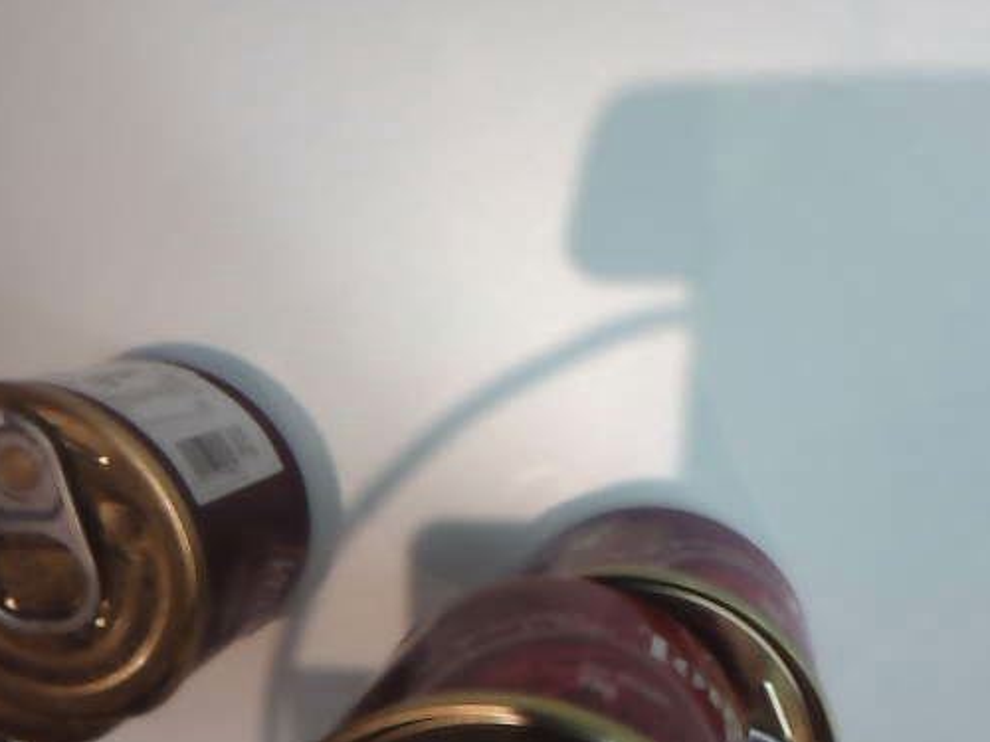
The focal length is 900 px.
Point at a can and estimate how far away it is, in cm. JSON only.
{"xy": [135, 519], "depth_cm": 12.7}
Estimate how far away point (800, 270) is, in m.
0.14
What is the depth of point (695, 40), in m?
0.14
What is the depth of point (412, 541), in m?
0.16
